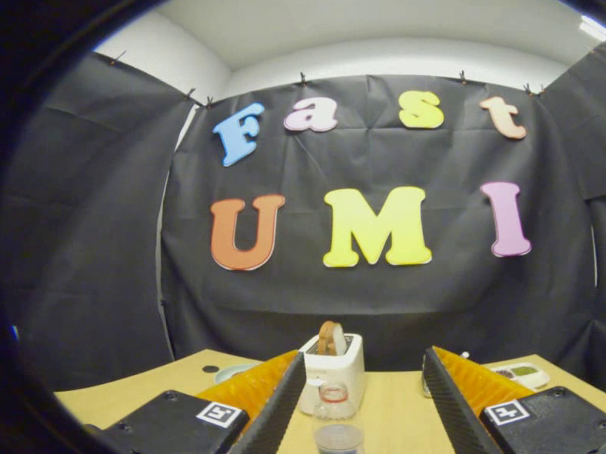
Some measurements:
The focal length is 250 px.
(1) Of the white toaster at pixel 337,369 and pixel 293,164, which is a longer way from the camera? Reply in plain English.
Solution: In this photo, of the white toaster at pixel 337,369 and pixel 293,164, the more distant one is pixel 293,164.
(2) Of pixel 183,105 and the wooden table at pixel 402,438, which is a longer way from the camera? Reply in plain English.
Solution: In this photo, of pixel 183,105 and the wooden table at pixel 402,438, the more distant one is pixel 183,105.
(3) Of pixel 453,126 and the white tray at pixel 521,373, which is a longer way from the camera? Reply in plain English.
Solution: In this photo, of pixel 453,126 and the white tray at pixel 521,373, the more distant one is pixel 453,126.
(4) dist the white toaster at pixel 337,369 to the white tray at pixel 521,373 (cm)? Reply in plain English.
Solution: In the real scene, the white toaster at pixel 337,369 and the white tray at pixel 521,373 are separated by 48.1 cm, point to point.
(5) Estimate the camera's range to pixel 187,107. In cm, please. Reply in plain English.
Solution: Pixel 187,107 has a depth from the camera of 132.0 cm.
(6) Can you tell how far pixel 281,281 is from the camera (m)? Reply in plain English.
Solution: Looking through the camera, pixel 281,281 is about 0.832 m away.
